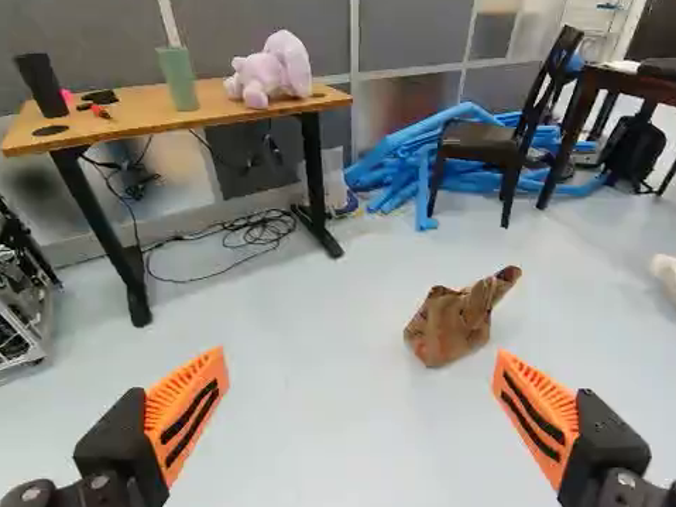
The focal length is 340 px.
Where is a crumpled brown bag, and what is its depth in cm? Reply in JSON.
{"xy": [457, 318], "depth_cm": 110.8}
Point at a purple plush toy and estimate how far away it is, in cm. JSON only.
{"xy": [271, 71], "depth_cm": 111.4}
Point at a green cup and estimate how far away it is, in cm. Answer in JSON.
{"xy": [175, 76], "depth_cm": 102.8}
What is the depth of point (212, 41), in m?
1.47
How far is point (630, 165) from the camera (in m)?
2.24
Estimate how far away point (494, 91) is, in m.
2.37
